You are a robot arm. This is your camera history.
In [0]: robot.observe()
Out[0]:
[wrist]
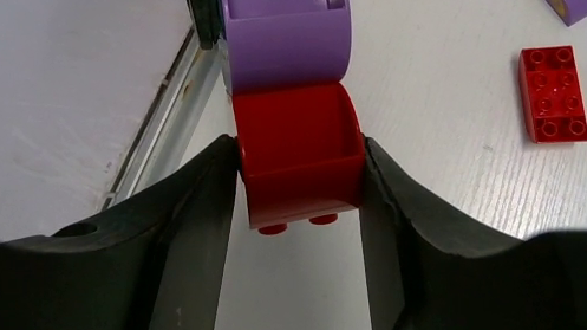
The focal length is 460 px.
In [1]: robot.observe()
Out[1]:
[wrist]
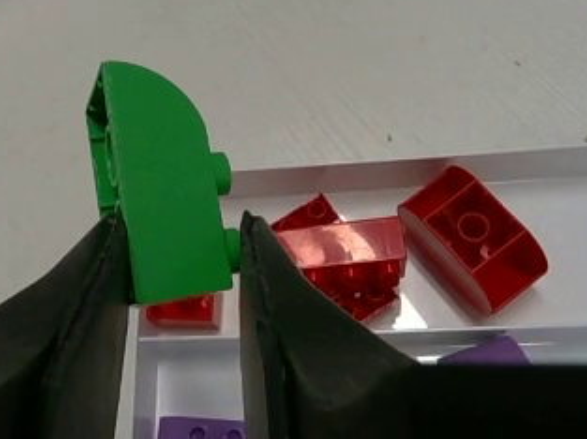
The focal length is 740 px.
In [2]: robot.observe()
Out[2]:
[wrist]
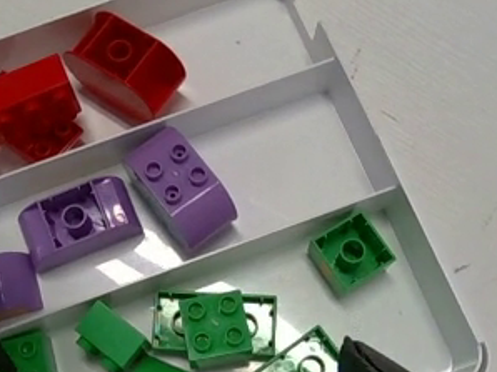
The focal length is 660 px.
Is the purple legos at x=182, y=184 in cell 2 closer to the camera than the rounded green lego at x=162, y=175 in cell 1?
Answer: no
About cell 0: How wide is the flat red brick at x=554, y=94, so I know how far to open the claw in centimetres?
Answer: 3.6 centimeters
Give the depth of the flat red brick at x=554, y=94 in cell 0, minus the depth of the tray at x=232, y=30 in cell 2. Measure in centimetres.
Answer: -10.3 centimeters
